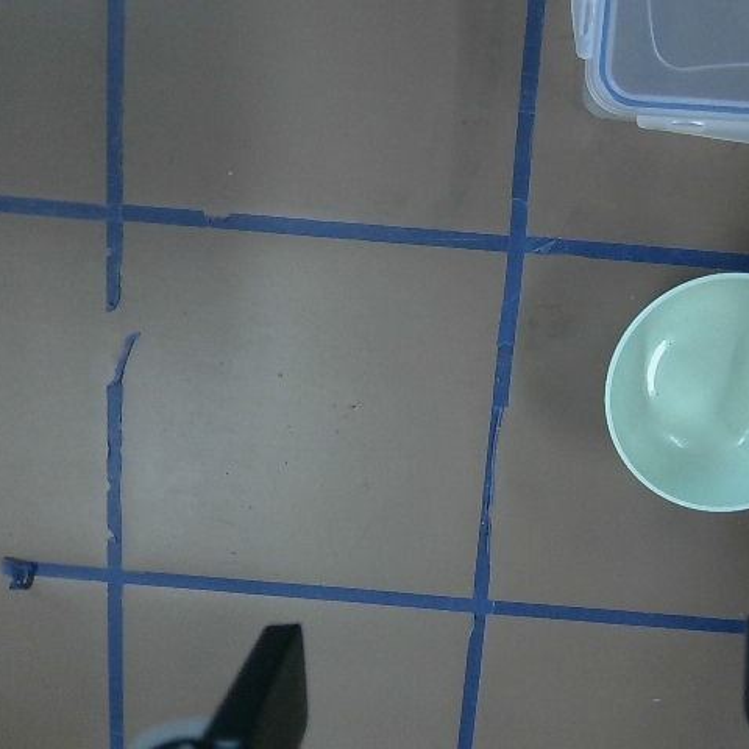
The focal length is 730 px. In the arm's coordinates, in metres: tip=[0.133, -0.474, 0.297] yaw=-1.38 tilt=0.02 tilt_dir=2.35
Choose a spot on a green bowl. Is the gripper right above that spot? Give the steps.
Green bowl: at (729, 383)
Where the gripper would land: (493, 407)
Error right in the image ~ 0.147 m
Error up in the image ~ 0.013 m
Image right, in the arm's axes = (cos(yaw), sin(yaw)) = (cos(-1.38), sin(-1.38)) = (0.190, -0.982)
Image up, in the arm's axes = (-sin(yaw), cos(yaw)) = (0.982, 0.190)
Move = error right * image right + error up * image up = 0.147 * (0.190, -0.982) + 0.013 * (0.982, 0.190) = (0.041, -0.142) m
New position = tip + move = (0.133, -0.474) + (0.041, -0.142) = (0.174, -0.616) m
Length of the move = sqrt(0.041**2 + (-0.142)**2) = 0.148 m
Lined up (within 0.02 m)? 0.148 >= 0.02, so no
